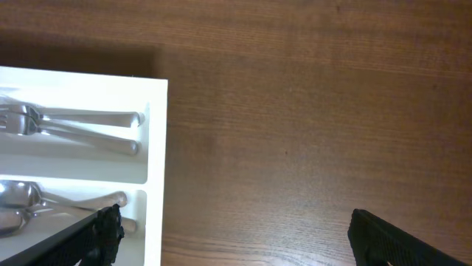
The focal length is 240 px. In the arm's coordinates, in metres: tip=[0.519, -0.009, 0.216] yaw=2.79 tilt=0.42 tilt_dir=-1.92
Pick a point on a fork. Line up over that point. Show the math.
Fork: at (18, 124)
Spot straight below the gripper: (234, 158)
Offset right in the image ≈ -0.274 m
Offset up in the image ≈ 0.041 m
Image right, in the arm's axes = (cos(yaw), sin(yaw)) = (cos(2.79), sin(2.79)) = (-0.939, 0.344)
Image up, in the arm's axes = (-sin(yaw), cos(yaw)) = (-0.344, -0.939)
Move = offset right * image right + offset up * image up = -0.274 * (-0.939, 0.344) + 0.041 * (-0.344, -0.939) = (0.243, -0.133) m
Target = tip + move = (0.519, -0.009) + (0.243, -0.133) = (0.762, -0.142) m
Distance to move = sqrt(0.243^2 + (-0.133)^2) = 0.277 m
Already lined up (within 0.02 m)? 0.277 >= 0.02, so no
